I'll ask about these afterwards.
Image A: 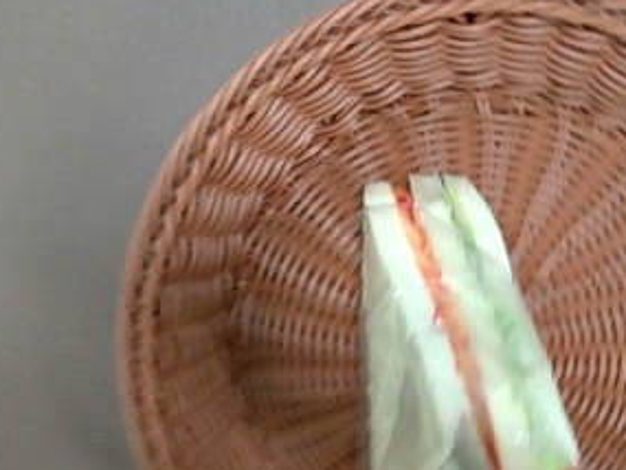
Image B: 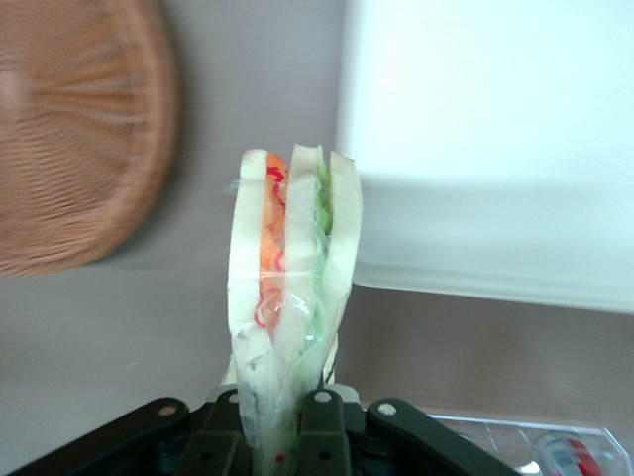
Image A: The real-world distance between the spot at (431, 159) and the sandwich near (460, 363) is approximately 115 millimeters.
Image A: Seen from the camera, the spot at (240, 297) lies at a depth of 387 millimeters.
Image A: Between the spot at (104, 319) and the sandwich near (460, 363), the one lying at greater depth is the spot at (104, 319).
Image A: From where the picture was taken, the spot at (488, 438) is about 263 millimeters away.
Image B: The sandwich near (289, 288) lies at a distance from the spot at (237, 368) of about 28 millimeters.
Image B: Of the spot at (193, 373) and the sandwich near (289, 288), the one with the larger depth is the spot at (193, 373).
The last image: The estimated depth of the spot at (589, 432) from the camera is 396 millimeters.
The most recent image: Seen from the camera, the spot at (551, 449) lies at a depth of 396 millimeters.
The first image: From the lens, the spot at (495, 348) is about 289 millimeters away.
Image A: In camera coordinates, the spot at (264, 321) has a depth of 384 millimeters.
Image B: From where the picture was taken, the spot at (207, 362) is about 399 millimeters away.
